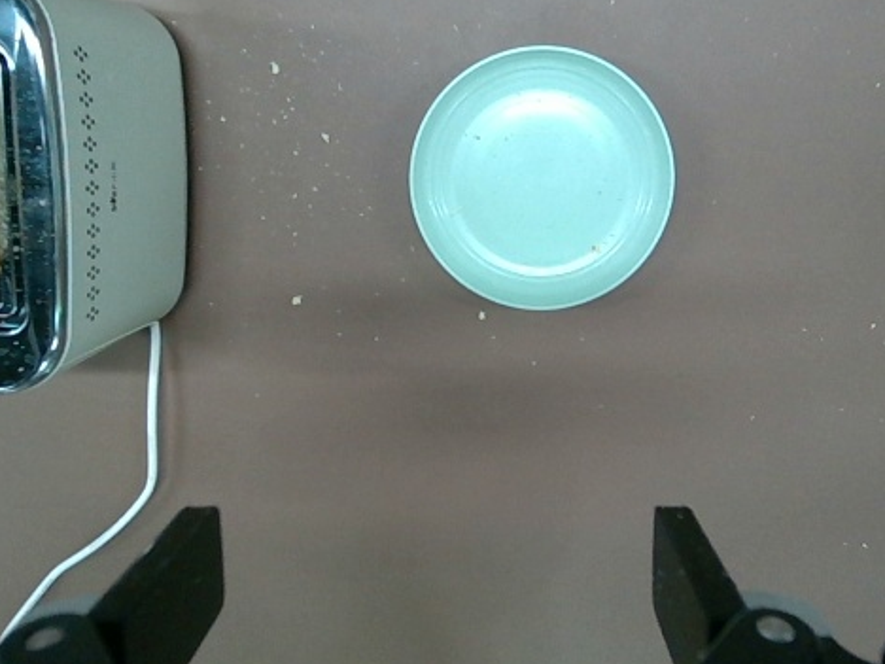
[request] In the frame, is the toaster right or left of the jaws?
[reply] left
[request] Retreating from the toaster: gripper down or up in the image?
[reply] down
